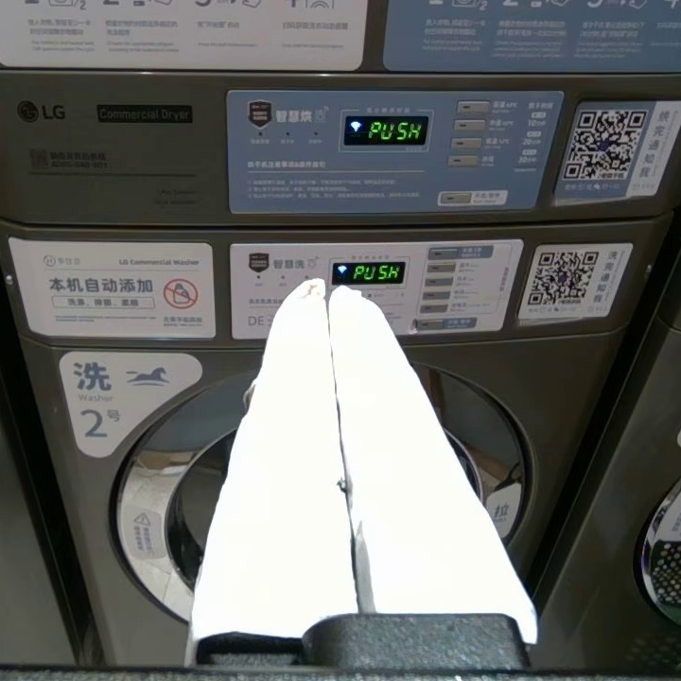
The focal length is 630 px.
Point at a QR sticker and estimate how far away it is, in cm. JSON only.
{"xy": [607, 130], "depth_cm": 54.2}
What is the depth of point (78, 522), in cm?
80.1
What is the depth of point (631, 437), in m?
0.768
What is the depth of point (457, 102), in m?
0.511
